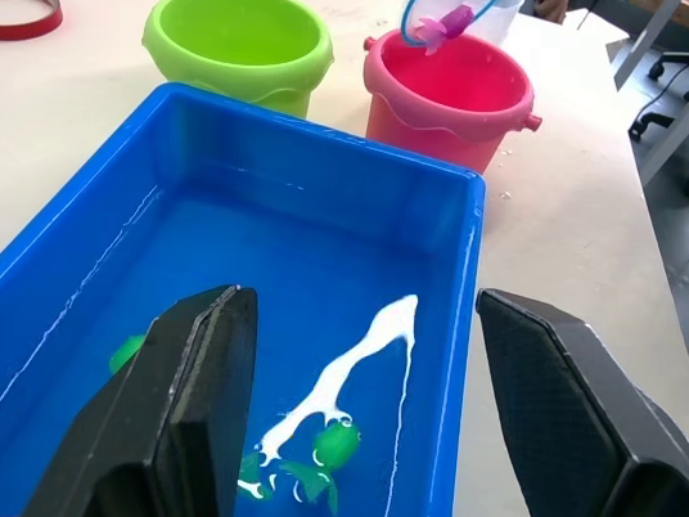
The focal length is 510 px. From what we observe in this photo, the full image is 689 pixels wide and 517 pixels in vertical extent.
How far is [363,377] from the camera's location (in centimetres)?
25.3

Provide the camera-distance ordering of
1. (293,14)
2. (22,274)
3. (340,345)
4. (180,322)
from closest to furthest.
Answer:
1. (180,322)
2. (22,274)
3. (340,345)
4. (293,14)

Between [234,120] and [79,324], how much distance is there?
13.6 centimetres

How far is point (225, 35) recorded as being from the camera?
1.156ft

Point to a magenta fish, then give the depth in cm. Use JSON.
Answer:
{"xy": [441, 22], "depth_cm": 34.7}

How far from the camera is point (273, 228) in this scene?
1.027 feet

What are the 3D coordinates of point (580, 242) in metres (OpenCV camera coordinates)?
(0.185, -0.013, 0.392)

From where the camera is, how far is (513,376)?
0.265ft

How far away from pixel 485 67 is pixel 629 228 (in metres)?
0.183

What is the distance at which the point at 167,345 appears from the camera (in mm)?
67

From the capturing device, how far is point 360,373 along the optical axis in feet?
0.835

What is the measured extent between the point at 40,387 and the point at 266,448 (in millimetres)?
100

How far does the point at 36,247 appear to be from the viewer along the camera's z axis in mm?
202

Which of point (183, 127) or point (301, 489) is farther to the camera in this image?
point (183, 127)

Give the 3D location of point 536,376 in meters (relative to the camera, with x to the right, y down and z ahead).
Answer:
(0.028, 0.017, 0.072)

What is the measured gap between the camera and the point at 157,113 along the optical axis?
27.1 cm

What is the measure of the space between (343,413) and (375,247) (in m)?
0.107

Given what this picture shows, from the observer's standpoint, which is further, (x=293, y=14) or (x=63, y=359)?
(x=293, y=14)
